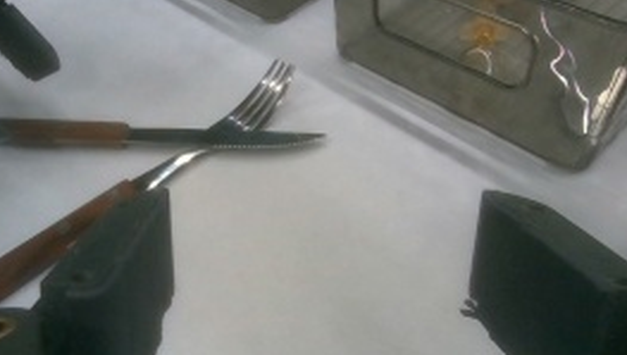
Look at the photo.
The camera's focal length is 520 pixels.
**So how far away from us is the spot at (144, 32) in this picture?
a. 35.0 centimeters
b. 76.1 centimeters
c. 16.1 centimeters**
a. 35.0 centimeters

